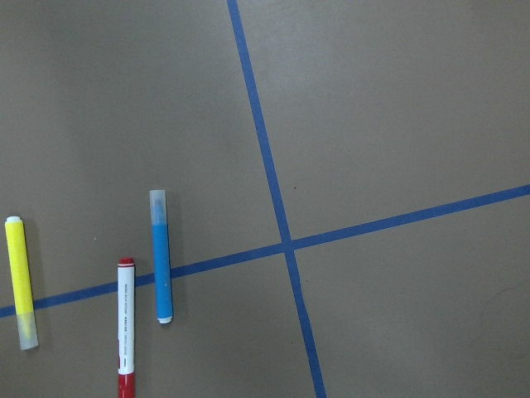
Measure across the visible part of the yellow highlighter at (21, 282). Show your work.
True span ≈ 13.4 cm
Edges: (13, 216), (29, 348)
Span in pixels = √((29 − 13)² + (348 − 216)²) = 133 px
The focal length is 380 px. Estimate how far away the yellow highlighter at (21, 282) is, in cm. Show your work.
Distance from the camera = focal length × true span / span in pixels = 380 × 13.4 / 133 = 38.3 cm
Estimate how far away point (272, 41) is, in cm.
40.0
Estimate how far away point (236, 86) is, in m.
0.398
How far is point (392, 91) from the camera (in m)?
0.396
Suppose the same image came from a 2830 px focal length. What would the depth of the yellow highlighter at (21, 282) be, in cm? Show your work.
Distance from the camera = focal length × true span / span in pixels = 2830 × 13.4 / 133 = 285.1 cm
